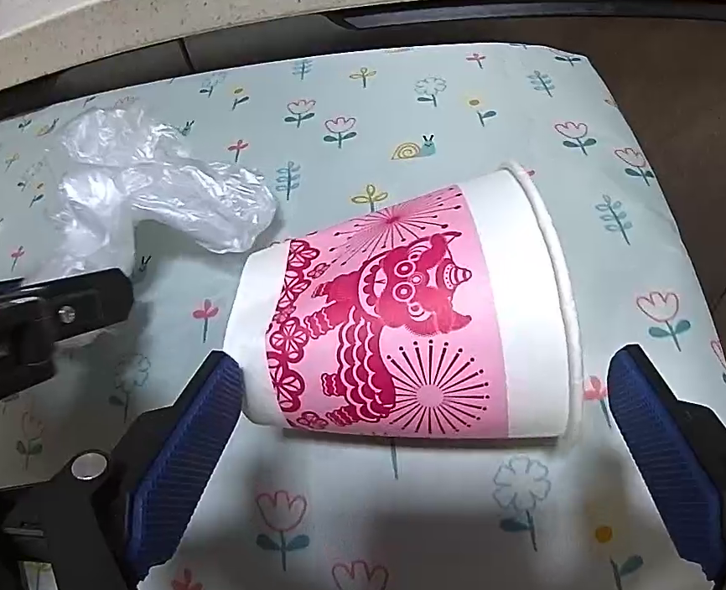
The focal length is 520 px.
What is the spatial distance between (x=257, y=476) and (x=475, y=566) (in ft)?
0.222

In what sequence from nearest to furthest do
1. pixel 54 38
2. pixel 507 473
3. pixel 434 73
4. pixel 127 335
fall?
pixel 507 473
pixel 127 335
pixel 434 73
pixel 54 38

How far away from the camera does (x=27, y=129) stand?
12.46 inches

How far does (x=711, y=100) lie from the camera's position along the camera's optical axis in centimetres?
30.6

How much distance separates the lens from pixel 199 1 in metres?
0.261

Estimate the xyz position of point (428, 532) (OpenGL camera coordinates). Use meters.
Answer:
(0.016, -0.065, -0.131)

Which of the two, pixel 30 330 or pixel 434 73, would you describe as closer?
pixel 30 330

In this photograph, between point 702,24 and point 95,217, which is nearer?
point 95,217

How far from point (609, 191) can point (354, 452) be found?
137 mm

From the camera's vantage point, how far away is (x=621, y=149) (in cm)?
20.0

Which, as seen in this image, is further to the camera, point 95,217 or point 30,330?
point 95,217

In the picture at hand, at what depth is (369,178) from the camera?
0.214m

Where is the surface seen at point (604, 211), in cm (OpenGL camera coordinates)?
(9.1, 3.0, -18.1)

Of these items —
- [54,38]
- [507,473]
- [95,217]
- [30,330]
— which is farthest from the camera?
[54,38]

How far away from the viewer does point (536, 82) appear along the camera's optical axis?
23.6 centimetres

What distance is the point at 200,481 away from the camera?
9.8 centimetres

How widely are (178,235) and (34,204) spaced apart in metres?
0.120

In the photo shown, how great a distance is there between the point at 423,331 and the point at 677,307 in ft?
0.320

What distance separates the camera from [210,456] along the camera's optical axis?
10.4cm

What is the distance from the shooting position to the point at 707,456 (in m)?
0.071

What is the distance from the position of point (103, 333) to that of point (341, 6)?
213 millimetres

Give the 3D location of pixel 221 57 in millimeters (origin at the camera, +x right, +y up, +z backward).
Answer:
(-95, 149, -302)

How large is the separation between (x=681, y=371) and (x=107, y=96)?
0.361 metres
